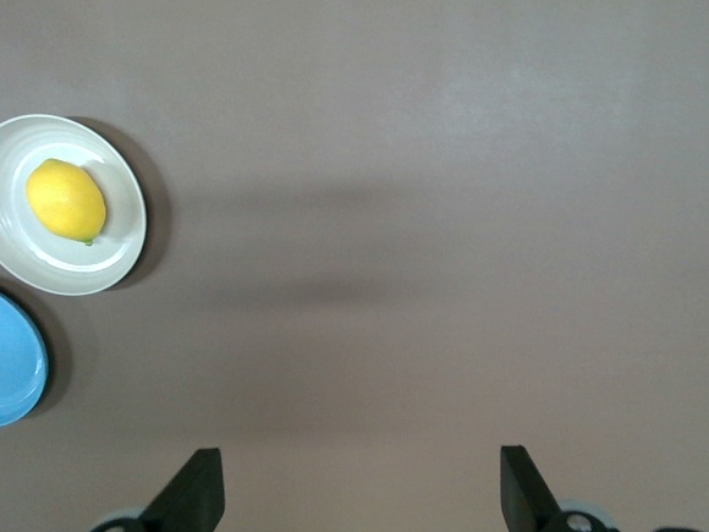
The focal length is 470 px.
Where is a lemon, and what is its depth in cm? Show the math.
Position in the image: (64, 196)
Edges: (44, 225), (91, 178)
Size in pixels = √((91 − 44)² + (225 − 178)²) = 66 px
Real size ≈ 6.6 cm
Depth = focal length × real size / size in pixels = 470 × 6.6 / 66 = 47.0 cm
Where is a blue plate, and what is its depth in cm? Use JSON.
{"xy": [22, 351], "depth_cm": 58.2}
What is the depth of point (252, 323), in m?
0.57
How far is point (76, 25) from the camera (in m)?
0.49
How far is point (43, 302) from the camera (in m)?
0.58
